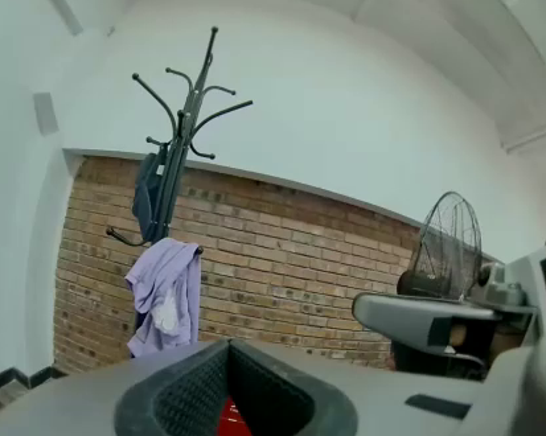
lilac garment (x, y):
(164, 297)
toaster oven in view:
no
